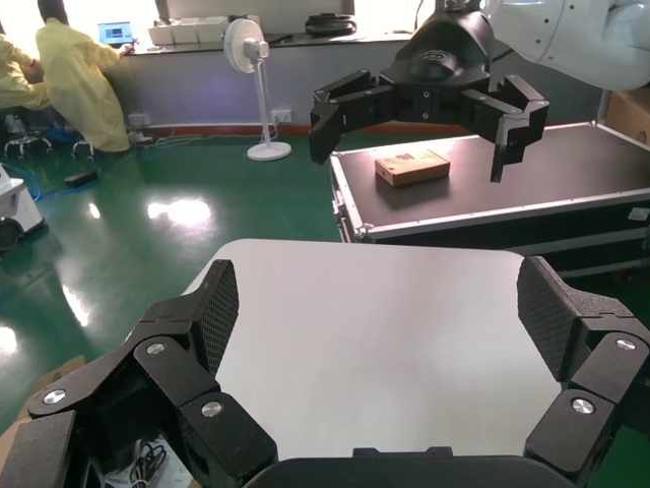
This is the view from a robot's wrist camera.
Prompt: Report the depth value at the spot at pixel 330,273. Use feet.
Response: about 2.5ft

Prompt: Is the spot at pixel 354,352 further back in the scene than the spot at pixel 598,187? Reply YES or NO.
Response: NO

Prompt: Is the spot at pixel 249,266 further back in the scene than the spot at pixel 420,155? Reply YES or NO.
Response: NO

Prompt: The spot at pixel 598,187 to the spot at pixel 354,352, how far in feet?
Response: about 4.8ft

Prompt: Estimate the camera's range to the spot at pixel 166,243. Use feet.
Response: about 8.0ft

Prompt: the spot at pixel 131,182 further than 7ft from cam
Reply YES or NO.
Response: YES

Prompt: How distant is the spot at pixel 131,182 from the spot at pixel 249,266 in feet?
Response: about 8.6ft

Prompt: How distant is the spot at pixel 420,155 from the spot at pixel 166,243 in feet?
Response: about 4.8ft

